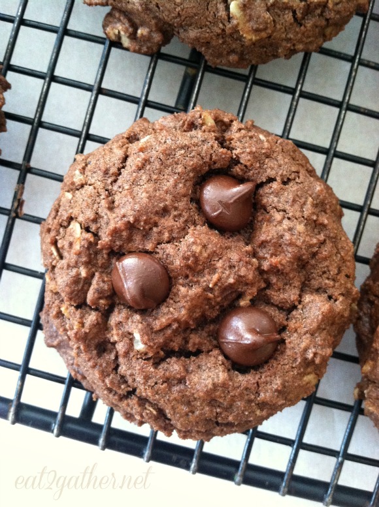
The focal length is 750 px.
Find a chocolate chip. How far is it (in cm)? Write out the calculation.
Location: (248, 336)
Opposite edges: (220, 324), (276, 348)
Apparent size = sqrt((276 - 220)**2 + (348 - 324)**2) = 61 px
Physical size ~ 1.3 cm
Depth = focal length * physical size / apparent size = 750 * 1.3 / 61 = 16.0 cm
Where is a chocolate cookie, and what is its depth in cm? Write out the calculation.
Location: (195, 275)
Opposite edges: (159, 121), (234, 431)
Apparent size = sqrt((234 - 159)**2 + (431 - 121)**2) = 319 px
Physical size ~ 6.9 cm
Depth = focal length * physical size / apparent size = 750 * 6.9 / 319 = 16.2 cm
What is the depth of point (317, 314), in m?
0.161
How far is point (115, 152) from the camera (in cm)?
16.5
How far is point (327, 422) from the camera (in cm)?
21.0
